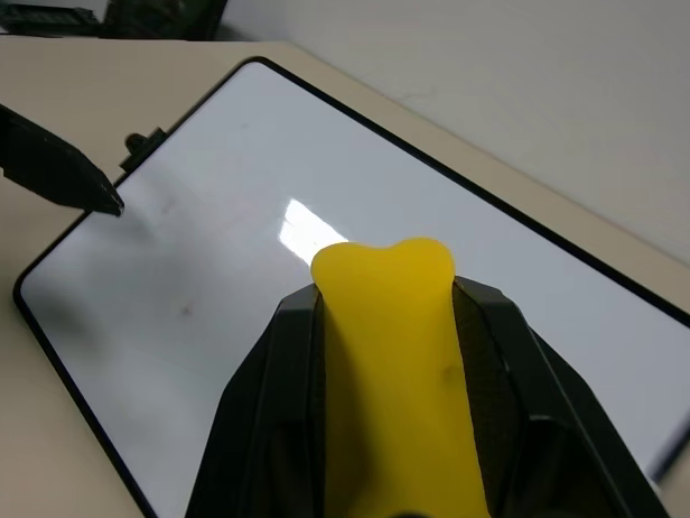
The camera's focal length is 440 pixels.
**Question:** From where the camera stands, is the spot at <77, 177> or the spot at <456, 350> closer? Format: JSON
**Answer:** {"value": "spot at <456, 350>"}

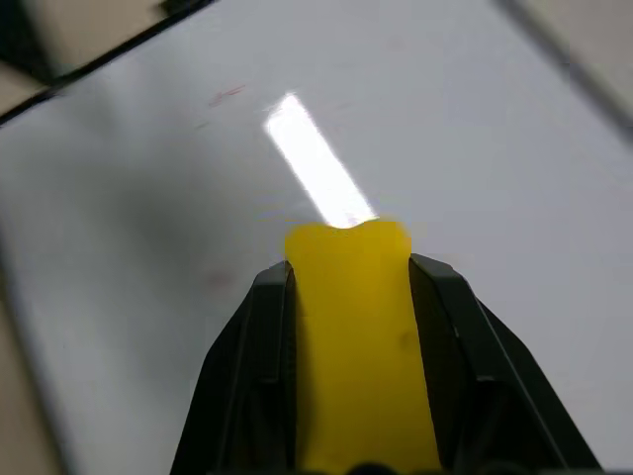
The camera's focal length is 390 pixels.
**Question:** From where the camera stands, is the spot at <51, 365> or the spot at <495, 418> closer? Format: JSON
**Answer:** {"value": "spot at <495, 418>"}

